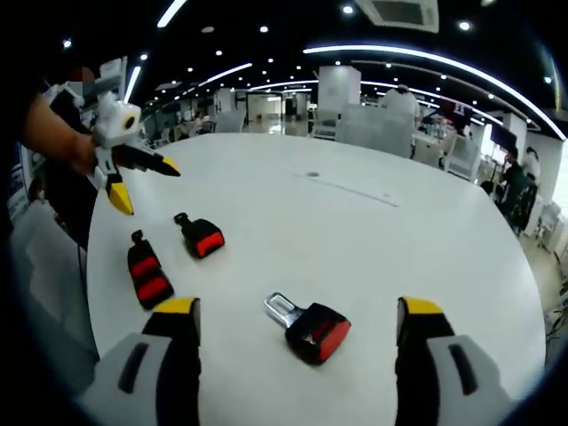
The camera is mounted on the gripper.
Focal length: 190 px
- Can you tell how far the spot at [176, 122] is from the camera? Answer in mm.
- 4767 mm
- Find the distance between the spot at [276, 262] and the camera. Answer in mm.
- 248 mm
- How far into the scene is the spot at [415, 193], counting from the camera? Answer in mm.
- 453 mm
